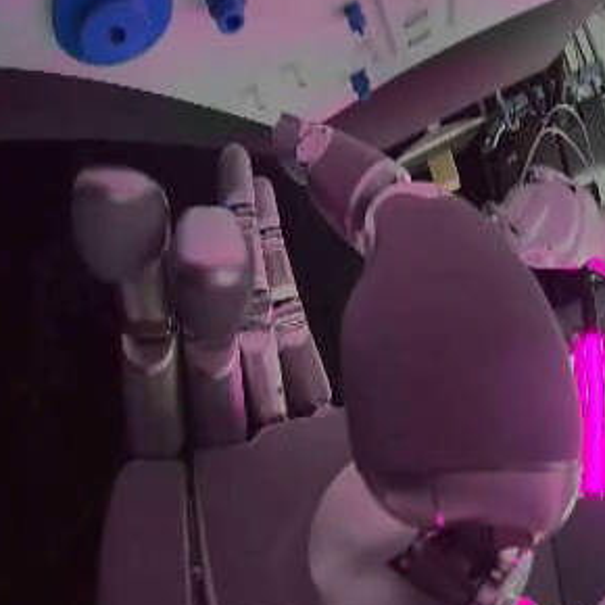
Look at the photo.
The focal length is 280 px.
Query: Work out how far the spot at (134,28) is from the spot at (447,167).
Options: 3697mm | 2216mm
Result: 2216mm
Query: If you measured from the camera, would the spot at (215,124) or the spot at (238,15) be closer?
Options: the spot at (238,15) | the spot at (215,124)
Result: the spot at (238,15)
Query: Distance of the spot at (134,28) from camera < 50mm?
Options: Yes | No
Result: No
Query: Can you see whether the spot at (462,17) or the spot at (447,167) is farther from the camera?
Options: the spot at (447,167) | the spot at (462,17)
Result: the spot at (447,167)
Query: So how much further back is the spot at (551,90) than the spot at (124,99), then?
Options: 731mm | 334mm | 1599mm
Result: 334mm
